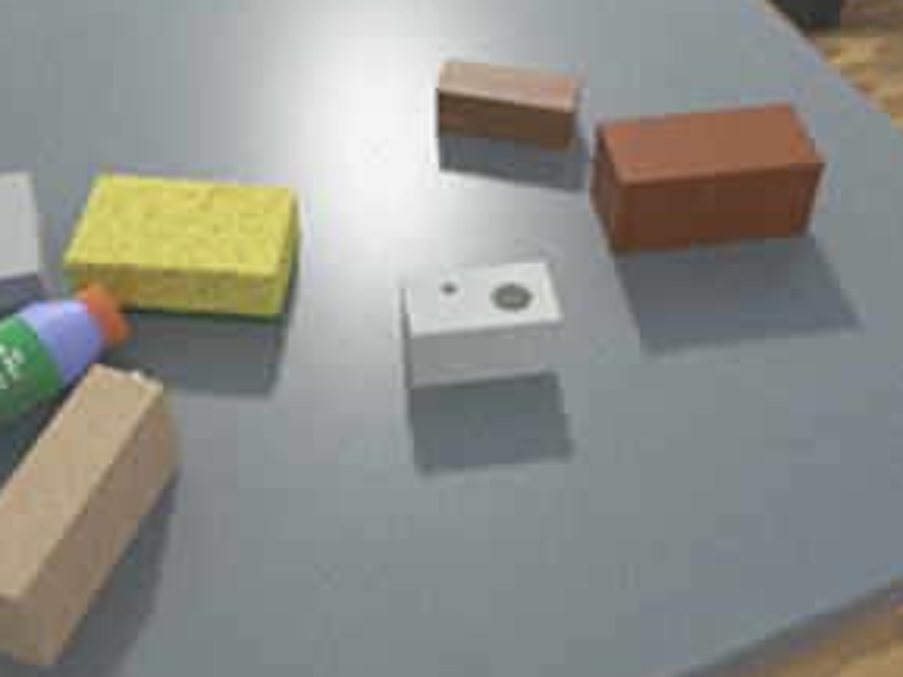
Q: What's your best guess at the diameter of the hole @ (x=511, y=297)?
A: 2.1 cm
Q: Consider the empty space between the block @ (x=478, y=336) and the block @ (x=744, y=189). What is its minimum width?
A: 6.2 cm
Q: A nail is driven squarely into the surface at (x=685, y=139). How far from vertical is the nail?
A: 0°
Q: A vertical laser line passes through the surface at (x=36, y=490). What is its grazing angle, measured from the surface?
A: 90°
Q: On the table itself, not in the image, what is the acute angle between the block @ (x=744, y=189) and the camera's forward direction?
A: 80°
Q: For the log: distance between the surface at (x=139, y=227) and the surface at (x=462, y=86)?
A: 21.8 cm
